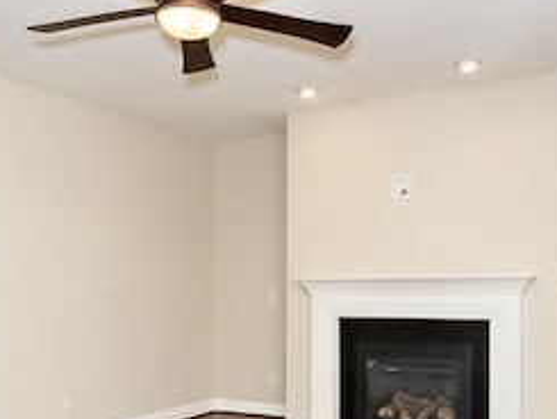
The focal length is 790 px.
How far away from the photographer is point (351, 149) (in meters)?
6.09

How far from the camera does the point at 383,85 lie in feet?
18.4

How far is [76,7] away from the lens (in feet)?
12.6

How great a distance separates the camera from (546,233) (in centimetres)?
550

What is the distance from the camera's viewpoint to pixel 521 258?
5.57 meters

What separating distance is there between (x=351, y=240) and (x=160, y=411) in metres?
2.16

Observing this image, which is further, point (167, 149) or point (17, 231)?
point (167, 149)

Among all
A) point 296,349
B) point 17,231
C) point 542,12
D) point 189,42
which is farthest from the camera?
point 296,349

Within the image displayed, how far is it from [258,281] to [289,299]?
3.31 ft

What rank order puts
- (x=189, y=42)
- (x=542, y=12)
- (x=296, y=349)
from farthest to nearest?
(x=296, y=349)
(x=542, y=12)
(x=189, y=42)

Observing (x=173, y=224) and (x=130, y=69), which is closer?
(x=130, y=69)

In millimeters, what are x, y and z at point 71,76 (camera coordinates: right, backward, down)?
(-1354, -5075, -867)

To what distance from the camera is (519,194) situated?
5.59 m

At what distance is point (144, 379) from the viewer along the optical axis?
633 centimetres

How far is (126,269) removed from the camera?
619cm

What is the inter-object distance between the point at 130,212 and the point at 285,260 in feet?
4.90

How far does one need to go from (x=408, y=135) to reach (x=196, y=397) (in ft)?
9.74

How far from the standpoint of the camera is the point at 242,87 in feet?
18.2

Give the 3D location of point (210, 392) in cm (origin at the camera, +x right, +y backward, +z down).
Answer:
(-64, -724, 171)

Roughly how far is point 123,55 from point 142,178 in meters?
1.88

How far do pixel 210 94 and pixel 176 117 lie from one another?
75 cm

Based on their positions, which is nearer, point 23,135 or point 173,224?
point 23,135

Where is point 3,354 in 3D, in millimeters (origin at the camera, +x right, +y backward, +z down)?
(-1800, -4908, 942)
